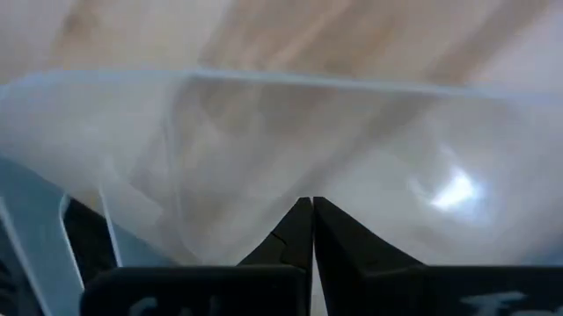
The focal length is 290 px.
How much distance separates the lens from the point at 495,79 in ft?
0.473

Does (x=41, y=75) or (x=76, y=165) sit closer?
(x=41, y=75)

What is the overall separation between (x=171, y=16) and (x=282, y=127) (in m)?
0.075

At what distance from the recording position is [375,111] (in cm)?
15.1

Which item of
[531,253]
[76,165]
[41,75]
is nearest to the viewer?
[41,75]

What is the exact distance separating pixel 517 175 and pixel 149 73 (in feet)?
0.708

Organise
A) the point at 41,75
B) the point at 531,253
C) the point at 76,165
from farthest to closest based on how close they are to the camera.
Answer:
the point at 531,253 → the point at 76,165 → the point at 41,75

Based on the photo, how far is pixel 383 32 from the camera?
0.134 m

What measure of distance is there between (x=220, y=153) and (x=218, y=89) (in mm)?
36

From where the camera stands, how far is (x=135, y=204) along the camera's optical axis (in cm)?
17.6

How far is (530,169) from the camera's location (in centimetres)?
16.7

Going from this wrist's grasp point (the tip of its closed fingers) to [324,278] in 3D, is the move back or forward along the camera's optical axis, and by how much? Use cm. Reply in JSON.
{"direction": "back", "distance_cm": 2.5}

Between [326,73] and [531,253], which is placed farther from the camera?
[531,253]

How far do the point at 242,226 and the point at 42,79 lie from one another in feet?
0.438

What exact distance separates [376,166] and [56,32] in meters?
0.177

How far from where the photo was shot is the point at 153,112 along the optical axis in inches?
5.92

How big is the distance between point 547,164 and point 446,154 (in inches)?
2.44

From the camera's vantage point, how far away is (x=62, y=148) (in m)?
0.159

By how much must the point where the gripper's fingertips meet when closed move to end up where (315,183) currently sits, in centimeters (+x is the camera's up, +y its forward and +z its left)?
(0.6, 6.0, -0.8)

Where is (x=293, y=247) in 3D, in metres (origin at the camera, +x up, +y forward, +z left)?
(-0.020, 0.067, -0.002)

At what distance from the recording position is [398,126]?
0.155 m

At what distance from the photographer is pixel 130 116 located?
0.151m

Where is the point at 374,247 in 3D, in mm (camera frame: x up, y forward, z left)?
(-20, 66, -21)

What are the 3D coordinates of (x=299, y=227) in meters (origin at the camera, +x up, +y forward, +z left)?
(-0.018, 0.078, -0.004)

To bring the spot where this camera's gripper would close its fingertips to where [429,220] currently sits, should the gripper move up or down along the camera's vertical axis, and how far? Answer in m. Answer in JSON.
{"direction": "down", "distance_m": 0.020}

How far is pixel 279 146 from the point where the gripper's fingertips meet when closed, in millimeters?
58
